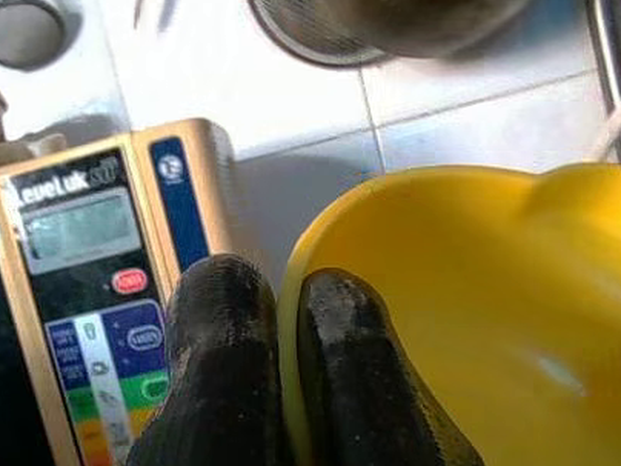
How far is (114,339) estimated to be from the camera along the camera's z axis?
13.48 inches

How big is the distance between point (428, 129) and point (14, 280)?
32.4cm

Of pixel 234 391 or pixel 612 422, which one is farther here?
pixel 612 422

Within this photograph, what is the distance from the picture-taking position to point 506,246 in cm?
16.9

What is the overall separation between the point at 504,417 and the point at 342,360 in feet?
0.33

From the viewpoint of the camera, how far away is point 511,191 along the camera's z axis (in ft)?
0.53

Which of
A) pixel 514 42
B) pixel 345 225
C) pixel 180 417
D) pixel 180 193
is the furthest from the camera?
pixel 514 42

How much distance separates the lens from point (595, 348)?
166mm

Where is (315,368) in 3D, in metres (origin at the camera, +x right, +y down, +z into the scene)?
(0.001, 0.016, 0.075)

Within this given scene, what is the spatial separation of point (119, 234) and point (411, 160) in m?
0.25

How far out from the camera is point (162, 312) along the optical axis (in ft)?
1.12

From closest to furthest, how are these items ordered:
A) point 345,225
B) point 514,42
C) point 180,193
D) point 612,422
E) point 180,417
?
point 180,417
point 345,225
point 612,422
point 180,193
point 514,42

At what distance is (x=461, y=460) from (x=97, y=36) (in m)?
0.55

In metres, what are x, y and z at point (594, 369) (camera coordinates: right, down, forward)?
(0.072, 0.035, 0.165)

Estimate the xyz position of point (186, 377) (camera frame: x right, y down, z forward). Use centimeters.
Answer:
(-1.4, 1.6, 6.8)

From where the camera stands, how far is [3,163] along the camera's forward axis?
0.38 m

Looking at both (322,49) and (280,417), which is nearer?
(280,417)

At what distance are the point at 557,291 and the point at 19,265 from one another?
0.953 ft

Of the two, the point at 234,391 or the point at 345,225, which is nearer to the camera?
the point at 234,391

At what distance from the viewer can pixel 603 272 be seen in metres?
0.17

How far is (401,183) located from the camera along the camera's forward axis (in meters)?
0.15

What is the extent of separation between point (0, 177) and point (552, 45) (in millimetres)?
403

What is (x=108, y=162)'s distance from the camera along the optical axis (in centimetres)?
34.2
